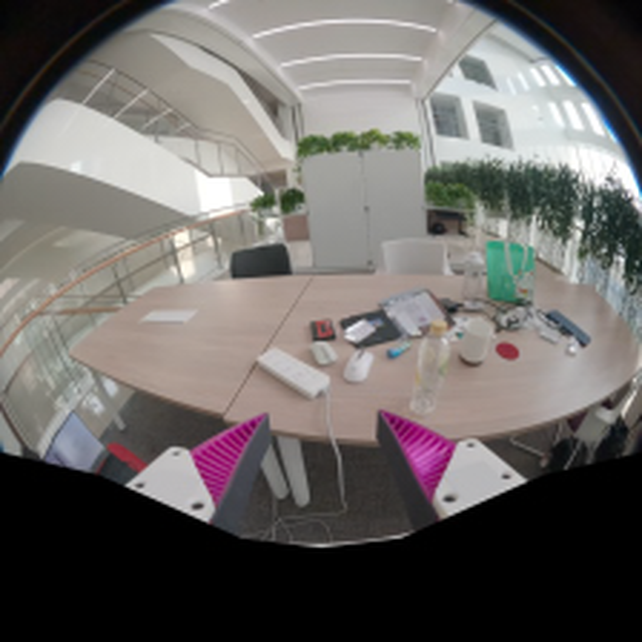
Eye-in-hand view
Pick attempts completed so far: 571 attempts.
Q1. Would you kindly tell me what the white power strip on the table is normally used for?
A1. It is used to supply electricity to several devices from one outlet.

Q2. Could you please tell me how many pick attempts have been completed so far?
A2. 571 attempts

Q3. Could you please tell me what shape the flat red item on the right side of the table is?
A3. Round, like a disc.

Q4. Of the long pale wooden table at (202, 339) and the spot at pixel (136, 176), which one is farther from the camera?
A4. The spot at pixel (136, 176)

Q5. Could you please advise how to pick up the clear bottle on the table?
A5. Grip gently and keep it upright.

